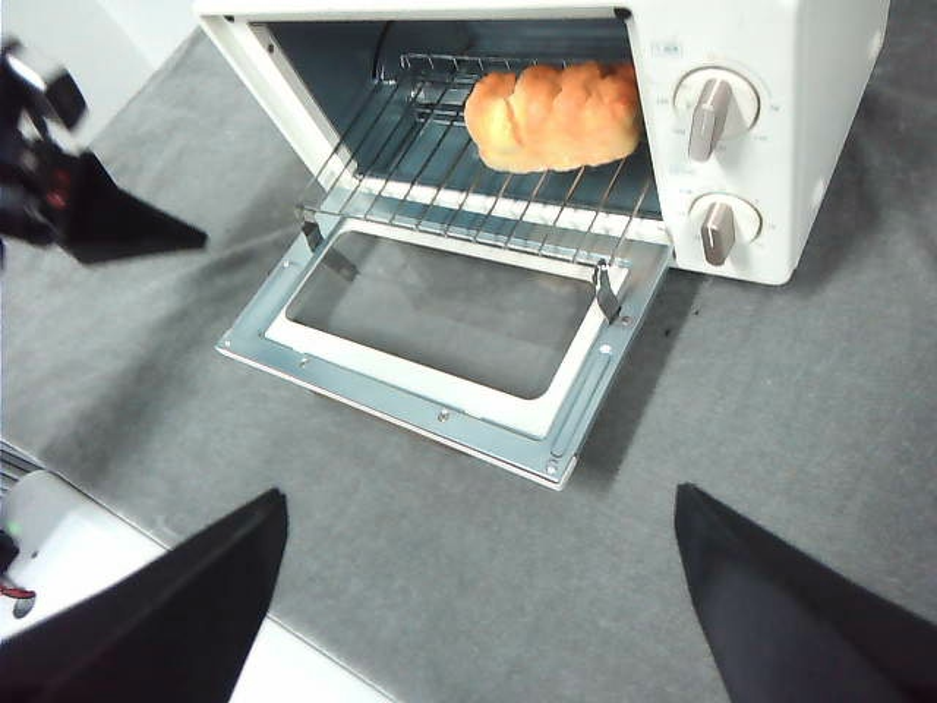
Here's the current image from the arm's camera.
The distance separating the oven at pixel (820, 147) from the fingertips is 30.3 cm.
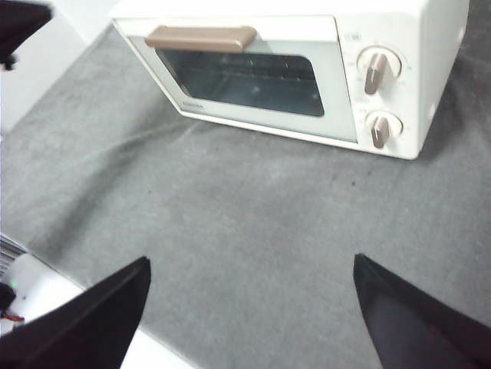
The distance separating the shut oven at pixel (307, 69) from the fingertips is 26.7 cm.
